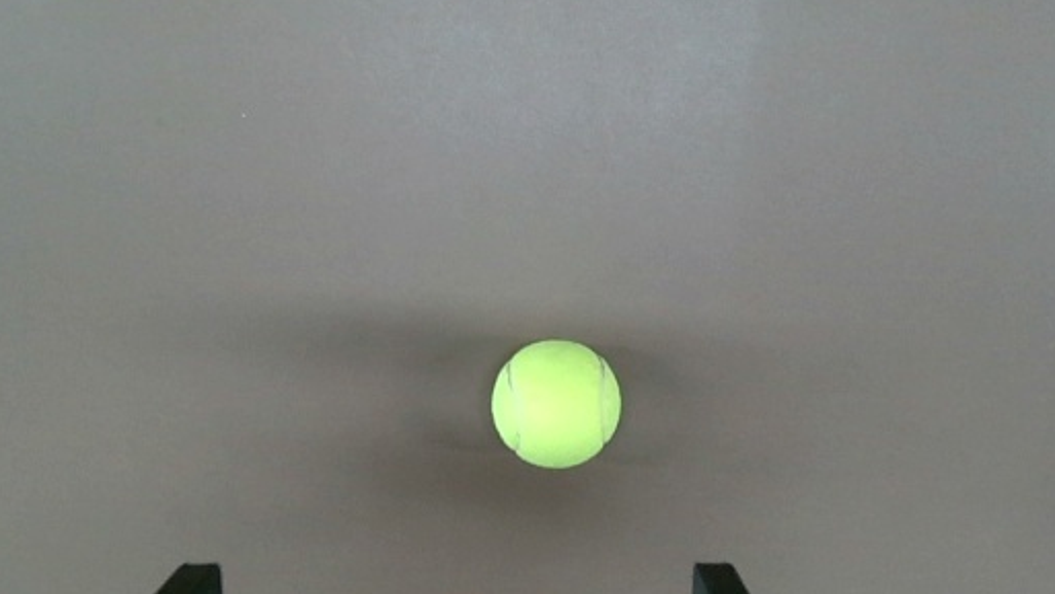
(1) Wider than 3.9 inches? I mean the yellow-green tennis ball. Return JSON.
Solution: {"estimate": false}
